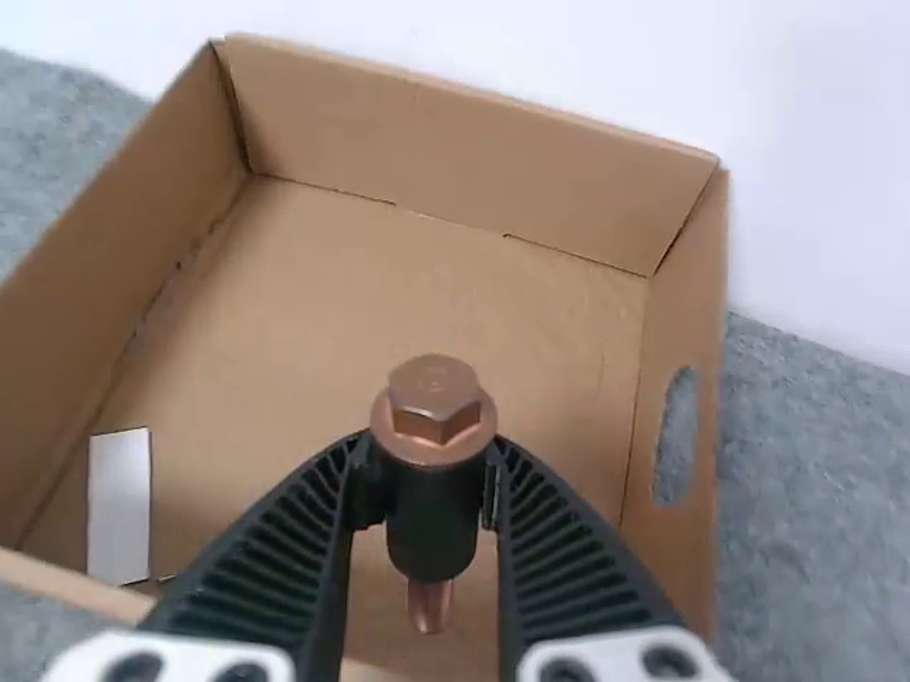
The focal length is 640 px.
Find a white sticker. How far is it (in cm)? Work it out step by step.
Pixel: (120, 503)
Edge pixels: (88, 505), (149, 506)
Apparent size = √((149 - 88)² + (506 - 505)²) = 61 px
True size ≈ 1.9 cm
Distance from the camera = focal length · true size / apparent size = 640 · 1.9 / 61 = 19.9 cm
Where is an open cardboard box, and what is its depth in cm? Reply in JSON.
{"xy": [370, 284], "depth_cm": 27.3}
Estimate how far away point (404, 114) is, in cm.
25.1
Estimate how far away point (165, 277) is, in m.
0.25
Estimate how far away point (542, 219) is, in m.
0.28
